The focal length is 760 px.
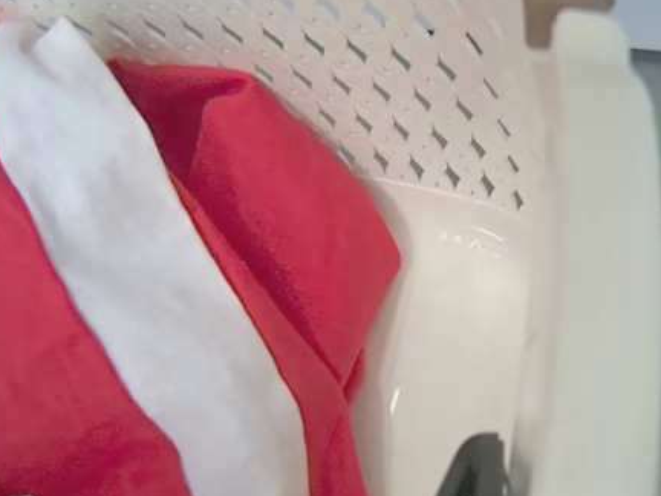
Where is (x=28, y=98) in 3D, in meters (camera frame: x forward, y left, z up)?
(0.174, 0.060, 0.030)

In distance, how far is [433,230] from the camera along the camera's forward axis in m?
0.19

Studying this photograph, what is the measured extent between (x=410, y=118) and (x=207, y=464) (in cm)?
9.0

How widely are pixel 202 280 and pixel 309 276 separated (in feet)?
0.08

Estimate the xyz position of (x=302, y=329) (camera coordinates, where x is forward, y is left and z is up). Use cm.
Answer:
(18.6, 0.6, -2.0)

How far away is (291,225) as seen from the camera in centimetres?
18.4

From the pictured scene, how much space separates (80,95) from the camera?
176 millimetres

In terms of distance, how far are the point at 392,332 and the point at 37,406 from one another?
0.08m

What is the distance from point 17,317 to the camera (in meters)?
0.18

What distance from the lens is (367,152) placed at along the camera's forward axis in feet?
0.63

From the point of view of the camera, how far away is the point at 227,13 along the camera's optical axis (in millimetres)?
181

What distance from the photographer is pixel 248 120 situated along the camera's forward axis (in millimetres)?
184

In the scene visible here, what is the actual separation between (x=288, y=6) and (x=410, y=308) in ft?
0.25

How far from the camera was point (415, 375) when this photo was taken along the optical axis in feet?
0.63

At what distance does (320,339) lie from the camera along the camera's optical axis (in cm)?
18.6

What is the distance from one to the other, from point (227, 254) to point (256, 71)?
4.5 cm

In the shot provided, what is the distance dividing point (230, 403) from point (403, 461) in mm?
48

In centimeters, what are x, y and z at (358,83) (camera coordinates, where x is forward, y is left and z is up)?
(17.7, -0.7, 3.7)
